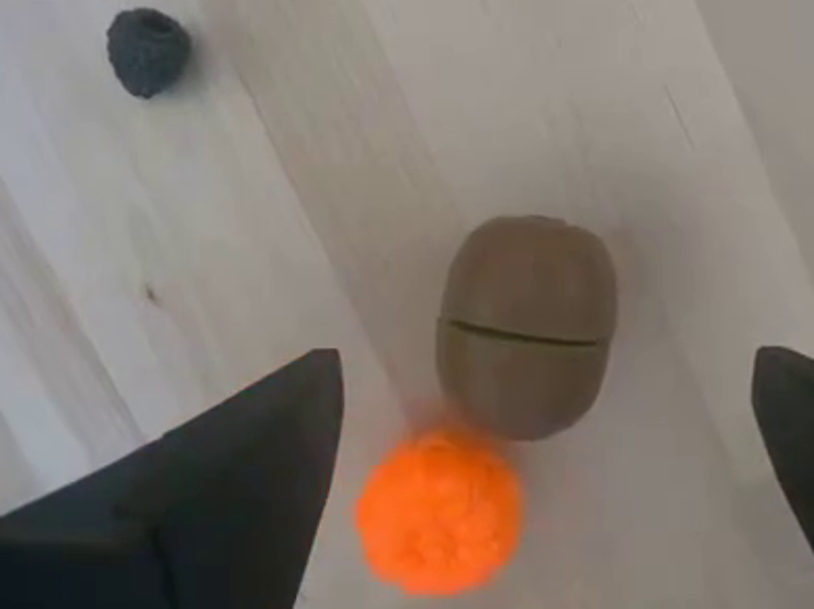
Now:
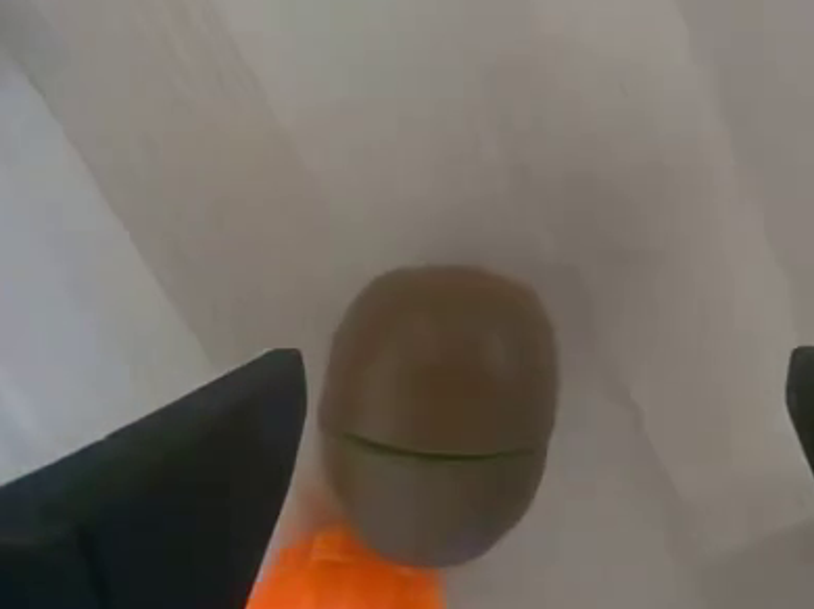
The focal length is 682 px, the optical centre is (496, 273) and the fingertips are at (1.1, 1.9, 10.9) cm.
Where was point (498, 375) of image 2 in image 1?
[573, 289]
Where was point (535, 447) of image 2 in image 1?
[600, 343]
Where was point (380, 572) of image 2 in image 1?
[473, 459]
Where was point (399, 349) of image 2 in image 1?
[503, 261]
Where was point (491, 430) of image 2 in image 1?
[568, 324]
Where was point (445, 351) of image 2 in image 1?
[536, 264]
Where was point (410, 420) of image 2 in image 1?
[509, 311]
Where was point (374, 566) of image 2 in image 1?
[468, 453]
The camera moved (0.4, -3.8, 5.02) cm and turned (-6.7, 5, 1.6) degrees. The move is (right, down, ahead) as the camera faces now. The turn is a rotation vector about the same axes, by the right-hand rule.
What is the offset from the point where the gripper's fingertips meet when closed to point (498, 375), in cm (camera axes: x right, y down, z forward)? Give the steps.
In image 1: (573, 289)
Lens distortion: small
Corrected for the turn = (573, 289) rotated by (6.7, -5, -1.6) degrees = (513, 208)
Disparity in y = 208 - 375 = -167 px
Pixels from centre = 208 - 273 = -65 px
Depth = (focal length × move down - pixels from centre × move ahead) / disparity = (682 × (-3.8) - (-65) × 5.02) / (-167) = (-2591.6 - (-326.3)) / (-167) = -2265.3 / (-167) = 13.6 cm
Right of the camera = (x - centre x) × depth / focal length = (498 - 496) × 13.6 / 682 = 0.0 cm
Down from the camera = (y - centre y) × depth / focal length = (375 - 273) × 13.6 / 682 = 2.0 cm
From the fingertips = (right, down, depth) - fingertips = (0.0, 2.0, 13.6) - (1.1, 1.9, 10.9) = (-1.1, 0.1, 2.7) cm
Would closing now pinch that exact spot? no
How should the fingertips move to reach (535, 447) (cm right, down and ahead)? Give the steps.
In image 1: (600, 343)
Lens distortion: small
Corrected for the turn = (600, 343) rotated by (6.7, -5, -1.6) degrees = (540, 261)
Disparity in y = 261 - 447 = -186 px
Pixels from centre = 261 - 273 = -12 px
Depth = (focal length × move down - pixels from centre × move ahead) / disparity = (682 × (-3.8) - (-12) × 5.02) / (-186) = (-2591.6 - (-60.24)) / (-186) = -2531.36 / (-186) = 13.6 cm
Right of the camera = (x - centre x) × depth / focal length = (535 - 496) × 13.6 / 682 = 0.8 cm
Down from the camera = (y - centre y) × depth / focal length = (447 - 273) × 13.6 / 682 = 3.5 cm
From the fingertips = (right, down, depth) - fingertips = (0.8, 3.5, 13.6) - (1.1, 1.9, 10.9) = (-0.3, 1.6, 2.7) cm
Would closing now pinch that exact spot? no
